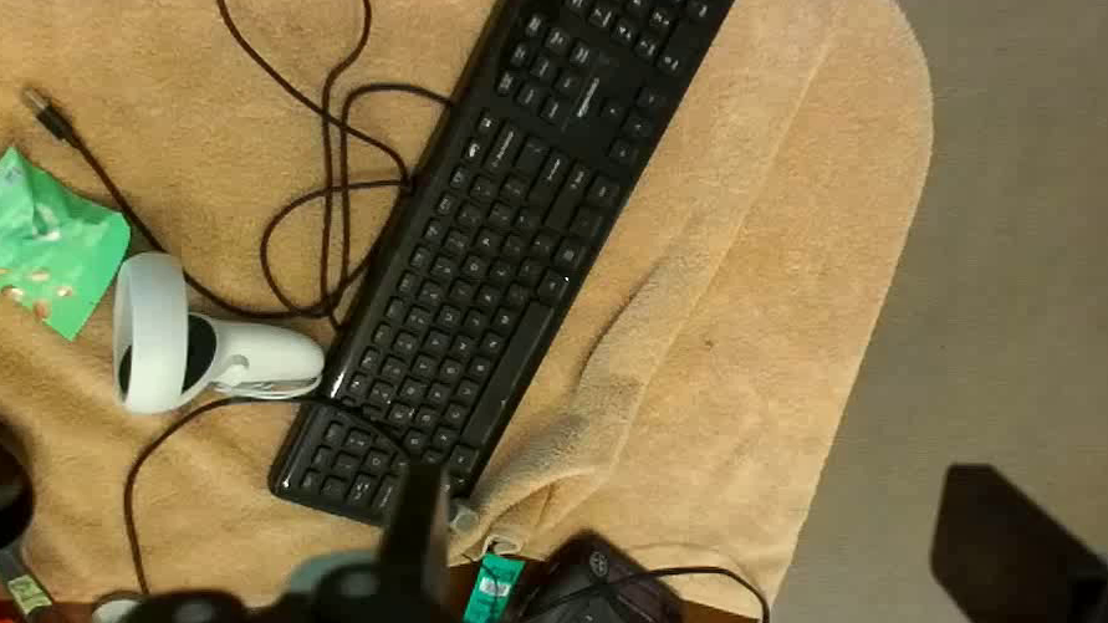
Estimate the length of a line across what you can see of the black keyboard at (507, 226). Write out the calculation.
Physical span ~ 13.8 cm
Endpoints: (414, 180), (591, 268)
Apparent span = sqrt((591 - 414)**2 + (268 - 180)**2) = 198 px
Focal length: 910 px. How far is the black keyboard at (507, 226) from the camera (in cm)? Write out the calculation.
Depth = focal length * physical span / apparent span = 910 * 13.8 / 198 = 63.4 cm
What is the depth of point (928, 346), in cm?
193.9
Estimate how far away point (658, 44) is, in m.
0.58
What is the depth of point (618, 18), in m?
0.57
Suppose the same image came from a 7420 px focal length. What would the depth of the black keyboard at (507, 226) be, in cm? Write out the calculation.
Depth = focal length * physical span / apparent span = 7420 * 13.8 / 198 = 517.2 cm
